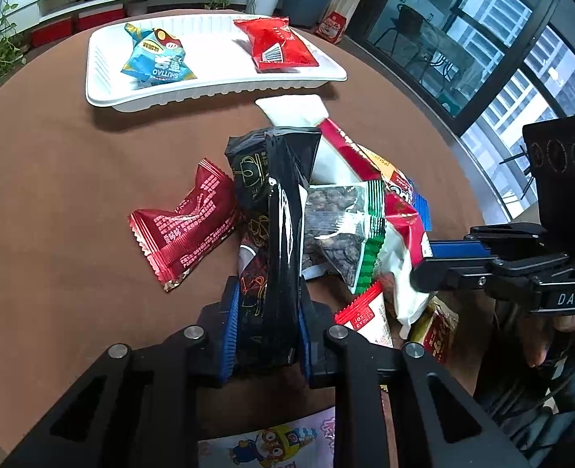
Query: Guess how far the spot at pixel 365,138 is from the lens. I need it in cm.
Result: 27 cm
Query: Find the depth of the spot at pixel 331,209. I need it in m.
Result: 0.14 m
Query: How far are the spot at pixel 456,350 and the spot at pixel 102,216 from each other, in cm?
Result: 31 cm
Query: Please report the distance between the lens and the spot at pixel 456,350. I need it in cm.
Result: 19 cm
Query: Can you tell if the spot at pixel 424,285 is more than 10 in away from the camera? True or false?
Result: false
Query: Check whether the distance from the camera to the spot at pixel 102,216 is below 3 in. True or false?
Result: false
